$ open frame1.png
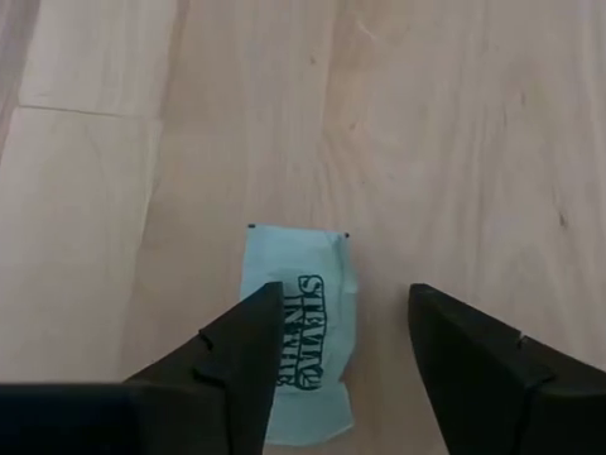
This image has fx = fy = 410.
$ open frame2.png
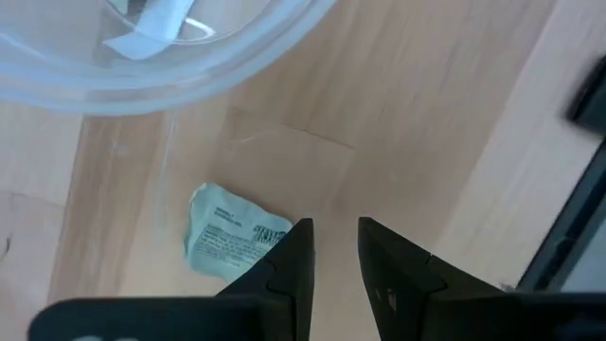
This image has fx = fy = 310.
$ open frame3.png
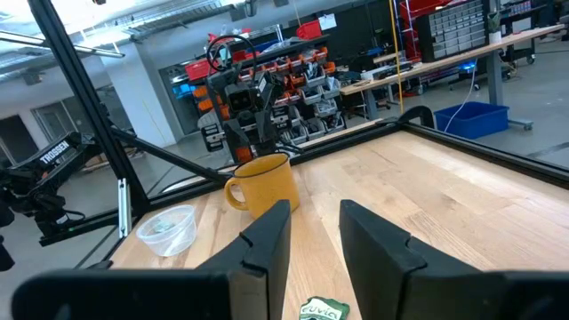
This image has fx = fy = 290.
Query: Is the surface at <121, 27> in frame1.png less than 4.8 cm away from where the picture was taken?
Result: No.
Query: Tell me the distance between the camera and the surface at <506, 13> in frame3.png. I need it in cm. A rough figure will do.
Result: 426 cm.
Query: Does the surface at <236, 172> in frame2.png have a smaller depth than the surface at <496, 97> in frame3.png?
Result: Yes.
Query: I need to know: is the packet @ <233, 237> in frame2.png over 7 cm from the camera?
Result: Yes.
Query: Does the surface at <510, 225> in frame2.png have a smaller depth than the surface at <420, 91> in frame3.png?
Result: Yes.
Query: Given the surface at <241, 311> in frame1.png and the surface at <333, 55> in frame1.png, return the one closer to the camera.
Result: The surface at <241, 311> in frame1.png.
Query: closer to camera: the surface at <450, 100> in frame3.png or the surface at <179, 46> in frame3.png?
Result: The surface at <450, 100> in frame3.png.
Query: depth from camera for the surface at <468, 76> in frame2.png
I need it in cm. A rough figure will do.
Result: 11 cm.
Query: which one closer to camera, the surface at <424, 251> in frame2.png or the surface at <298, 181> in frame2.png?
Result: The surface at <424, 251> in frame2.png.
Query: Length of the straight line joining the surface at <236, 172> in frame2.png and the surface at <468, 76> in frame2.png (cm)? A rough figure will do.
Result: 9 cm.
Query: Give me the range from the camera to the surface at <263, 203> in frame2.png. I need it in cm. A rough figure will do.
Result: 12 cm.
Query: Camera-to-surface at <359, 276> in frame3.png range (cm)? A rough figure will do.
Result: 8 cm.
